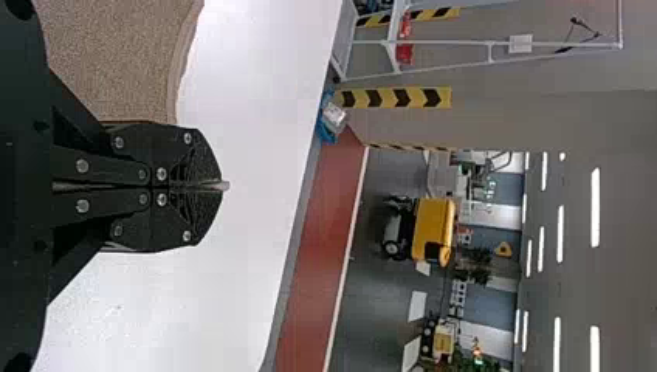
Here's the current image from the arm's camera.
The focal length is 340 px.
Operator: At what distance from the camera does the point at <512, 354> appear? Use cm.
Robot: 1269.8
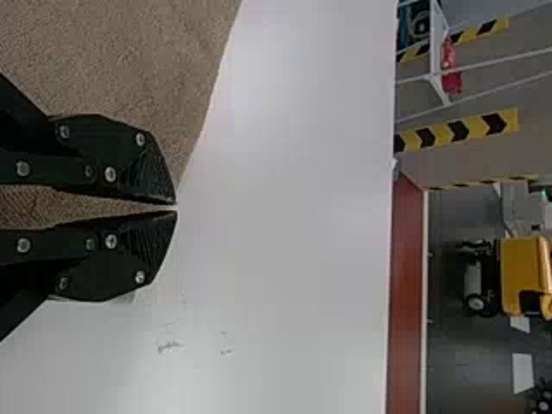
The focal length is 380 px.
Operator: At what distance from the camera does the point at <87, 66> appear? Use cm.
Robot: 21.5
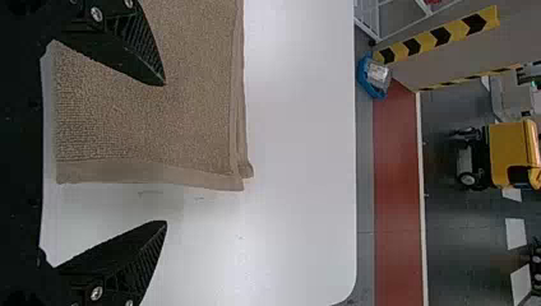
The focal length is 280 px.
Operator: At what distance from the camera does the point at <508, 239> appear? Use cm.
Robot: 495.5
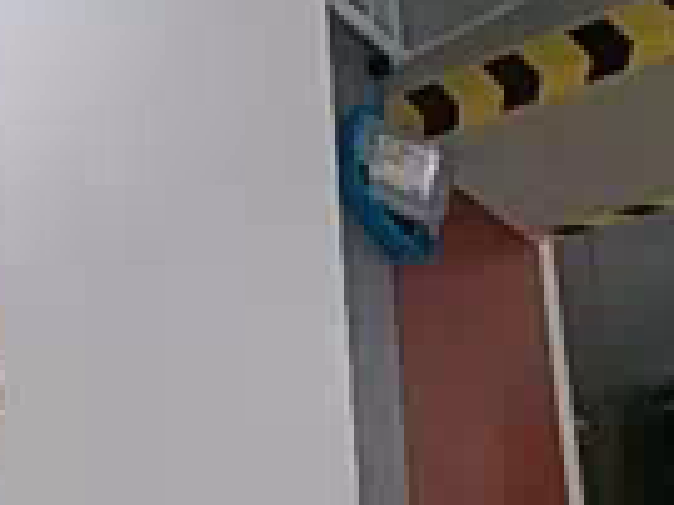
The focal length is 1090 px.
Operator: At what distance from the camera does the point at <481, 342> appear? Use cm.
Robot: 269.1
